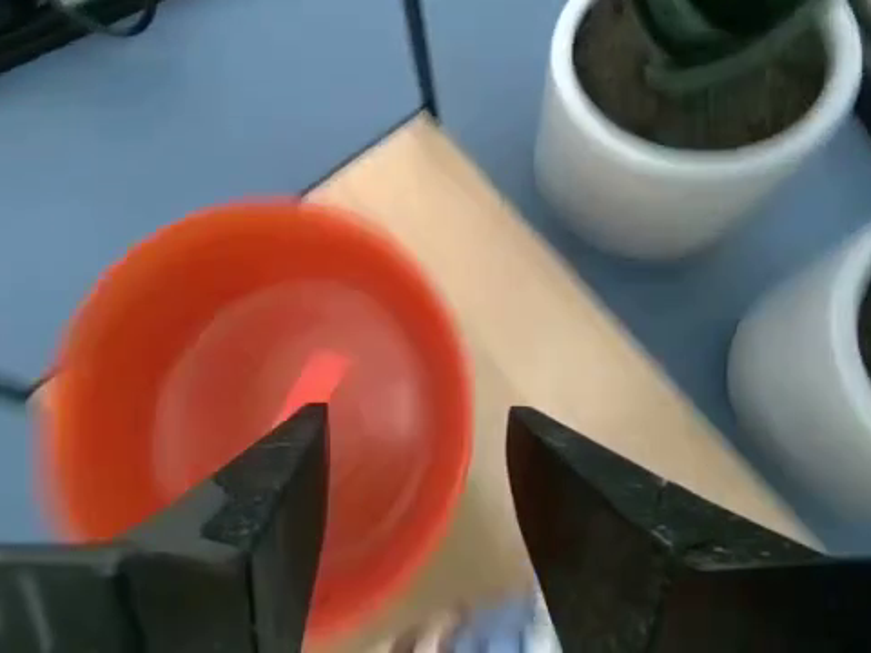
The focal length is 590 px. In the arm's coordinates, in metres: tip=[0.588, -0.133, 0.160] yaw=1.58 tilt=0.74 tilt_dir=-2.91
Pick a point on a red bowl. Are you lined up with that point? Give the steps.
Red bowl: at (254, 409)
Going straight down, the gripper lands at: (459, 498)
Error right in the image ~ -0.065 m
Error up in the image ~ 0.024 m
Image right, in the arm's axes = (cos(yaw), sin(yaw)) = (cos(1.58), sin(1.58)) = (-0.009, 1.000)
Image up, in the arm's axes = (-sin(yaw), cos(yaw)) = (-1.000, -0.009)
Move = error right * image right + error up * image up = -0.065 * (-0.009, 1.000) + 0.024 * (-1.000, -0.009) = (-0.023, -0.065) m
New position = tip + move = (0.588, -0.133) + (-0.023, -0.065) = (0.565, -0.198) m
Length of the move = sqrt((-0.023)**2 + (-0.065)**2) = 0.069 m
Lined up (within 0.02 m)? 0.069 >= 0.02, so no
